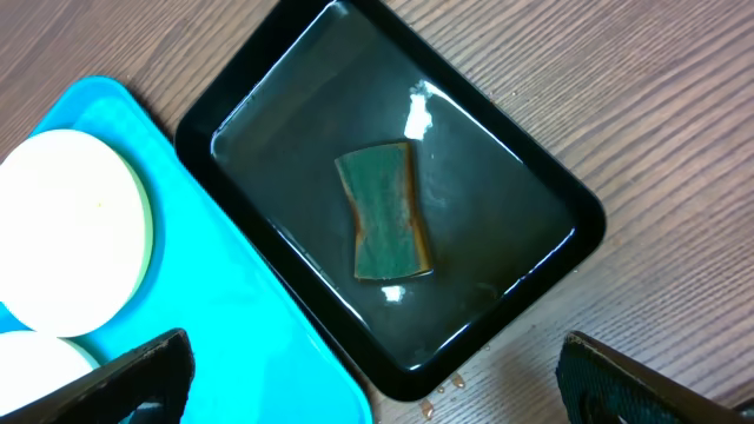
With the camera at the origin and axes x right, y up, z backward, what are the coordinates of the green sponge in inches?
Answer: (0.3, -0.1, -10.9)
